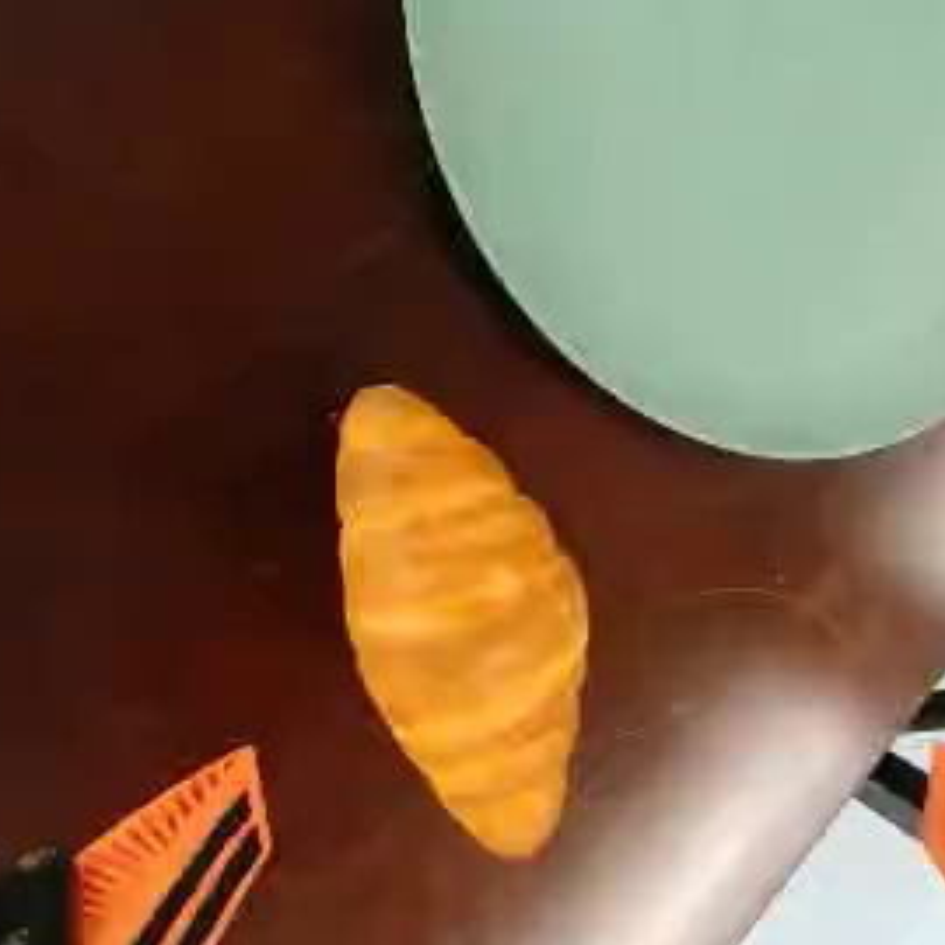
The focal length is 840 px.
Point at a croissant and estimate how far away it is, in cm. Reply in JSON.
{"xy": [463, 596], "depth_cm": 22.0}
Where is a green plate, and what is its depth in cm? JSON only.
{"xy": [757, 36], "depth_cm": 27.2}
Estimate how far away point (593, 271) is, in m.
0.260
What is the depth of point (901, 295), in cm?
29.9
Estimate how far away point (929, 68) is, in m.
0.292
